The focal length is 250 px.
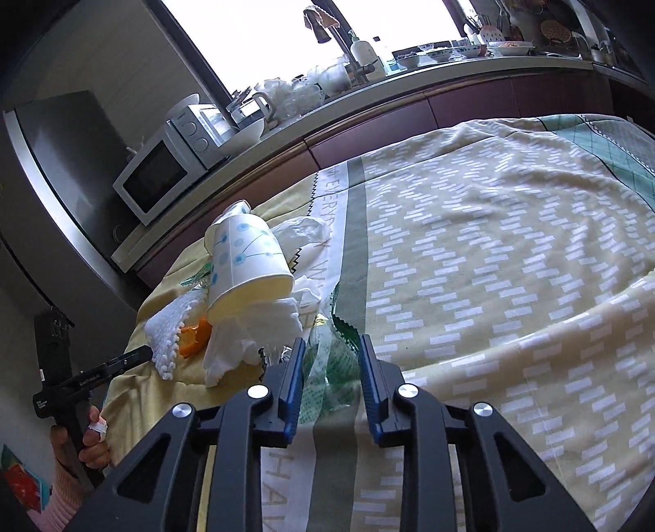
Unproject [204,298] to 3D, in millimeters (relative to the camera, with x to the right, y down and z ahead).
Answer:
(-139, 17, 254)

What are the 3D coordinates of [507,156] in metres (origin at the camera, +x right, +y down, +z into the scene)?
(0.183, -0.130, 0.185)

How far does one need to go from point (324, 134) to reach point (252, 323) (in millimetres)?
537

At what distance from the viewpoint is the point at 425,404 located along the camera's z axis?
6.9cm

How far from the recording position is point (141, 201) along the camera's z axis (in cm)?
73.3

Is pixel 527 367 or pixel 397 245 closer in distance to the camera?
pixel 527 367

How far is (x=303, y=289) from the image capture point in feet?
0.561

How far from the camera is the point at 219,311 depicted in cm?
17.0

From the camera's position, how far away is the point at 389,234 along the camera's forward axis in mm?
198

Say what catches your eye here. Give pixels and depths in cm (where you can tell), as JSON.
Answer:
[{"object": "crumpled green-and-clear wrapper", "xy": [327, 368]}, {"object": "patterned cloth", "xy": [491, 245], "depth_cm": 14.0}]

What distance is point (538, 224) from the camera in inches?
5.05

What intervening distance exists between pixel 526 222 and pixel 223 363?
0.238 m

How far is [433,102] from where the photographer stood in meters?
0.482

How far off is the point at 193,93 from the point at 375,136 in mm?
918

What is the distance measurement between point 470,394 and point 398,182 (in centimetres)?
22.2

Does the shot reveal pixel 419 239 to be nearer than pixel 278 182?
Yes

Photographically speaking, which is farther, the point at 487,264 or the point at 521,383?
the point at 487,264

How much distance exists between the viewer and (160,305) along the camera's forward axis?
334mm
